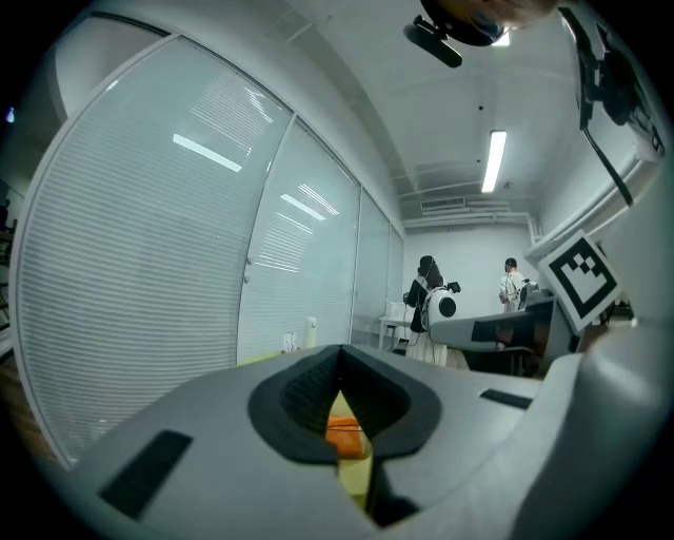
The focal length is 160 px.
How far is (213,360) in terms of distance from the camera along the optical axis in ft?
1.725

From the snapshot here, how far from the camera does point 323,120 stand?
1137 millimetres

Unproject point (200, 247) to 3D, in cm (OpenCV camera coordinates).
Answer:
(-55.6, -8.4, 51.9)

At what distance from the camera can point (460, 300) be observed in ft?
8.320

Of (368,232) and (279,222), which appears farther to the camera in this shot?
(368,232)

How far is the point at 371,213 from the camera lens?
187.6 cm

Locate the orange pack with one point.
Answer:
(343, 429)

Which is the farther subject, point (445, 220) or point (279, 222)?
point (445, 220)

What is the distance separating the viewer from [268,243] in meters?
0.791

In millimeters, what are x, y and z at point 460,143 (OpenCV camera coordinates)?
(1785, -1817, 1608)

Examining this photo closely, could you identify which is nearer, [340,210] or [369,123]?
[340,210]

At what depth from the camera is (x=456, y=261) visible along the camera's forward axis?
8.854ft

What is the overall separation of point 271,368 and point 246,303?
74.6cm

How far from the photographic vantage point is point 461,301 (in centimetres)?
252.0

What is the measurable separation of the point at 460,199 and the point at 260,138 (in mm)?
3194

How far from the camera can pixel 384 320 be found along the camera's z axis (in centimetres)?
192.8

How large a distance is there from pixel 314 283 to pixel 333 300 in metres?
0.263

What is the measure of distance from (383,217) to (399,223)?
2.838 feet
